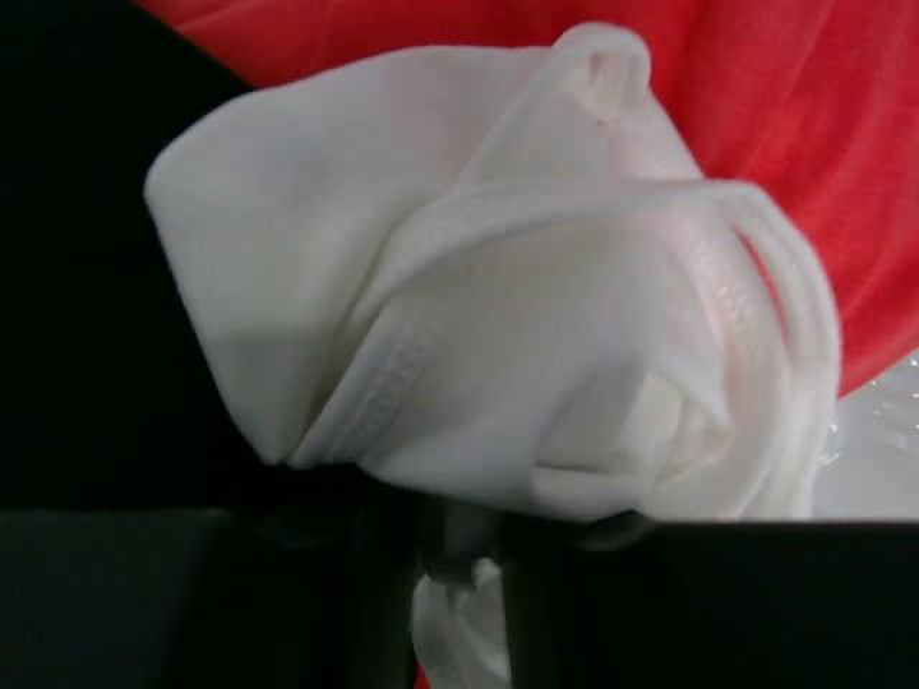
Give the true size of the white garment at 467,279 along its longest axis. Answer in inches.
Looks like 5.0 in.
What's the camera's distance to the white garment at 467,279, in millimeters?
It's roughly 89 mm from the lens.
